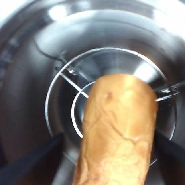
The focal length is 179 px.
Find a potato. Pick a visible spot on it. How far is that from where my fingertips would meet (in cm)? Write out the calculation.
Where the fingertips would meet: at (109, 137), depth: about 12.3 cm
Potato: at (117, 135), depth: about 10.0 cm
Ahead = object depth - fingertip depth = 10.0 - 12.3 = -2.3 cm
Right of the fingertips: about 0.4 cm
Down from the fingertips: about -0.7 cm
Straight-line distance = sqrt(ahead^2 + right^2 + down^2) = sqrt((-2.3)^2 + 0.4^2 + (-0.7)^2) = 2.4 cm
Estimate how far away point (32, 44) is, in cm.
11.9
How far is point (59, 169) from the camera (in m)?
0.145
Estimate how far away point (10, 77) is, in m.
0.118
